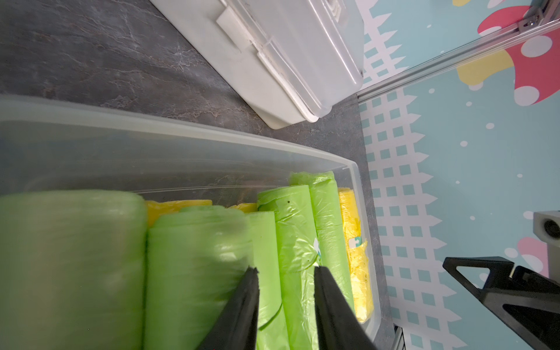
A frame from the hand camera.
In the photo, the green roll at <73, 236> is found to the left of the gripper.
